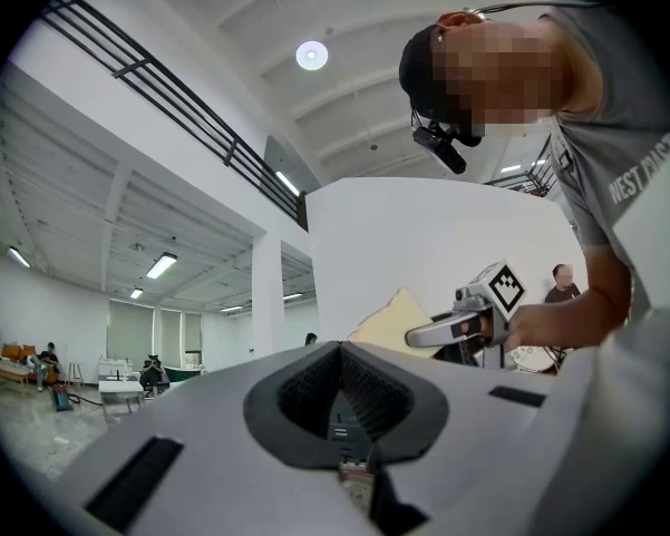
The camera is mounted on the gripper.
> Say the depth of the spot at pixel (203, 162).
Roughly 105.0 centimeters
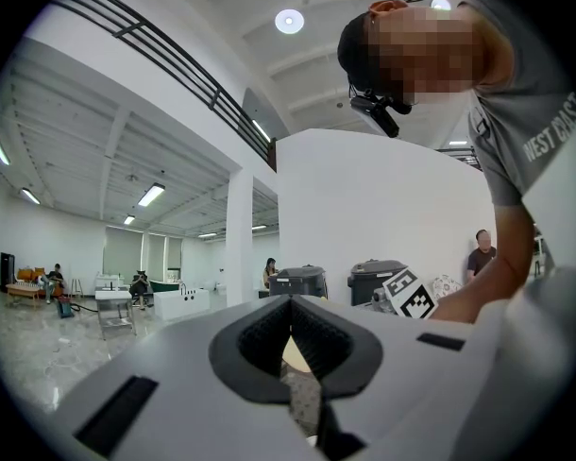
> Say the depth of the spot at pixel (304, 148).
Roughly 253.2 centimeters
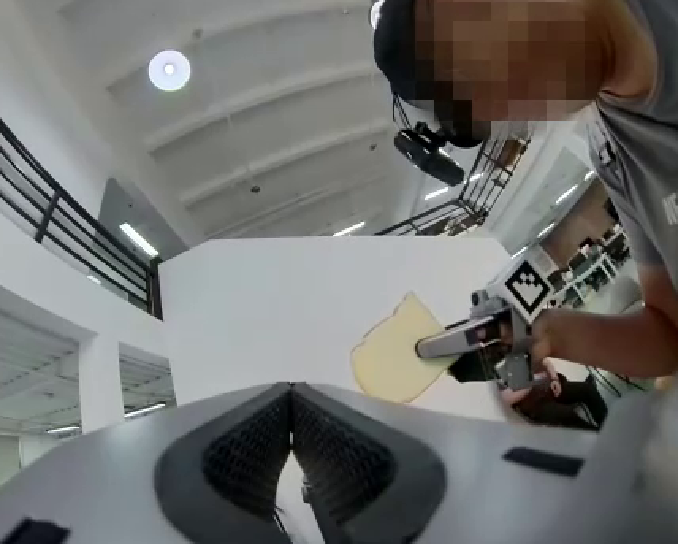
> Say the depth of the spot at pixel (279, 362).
Roughly 214.2 centimeters
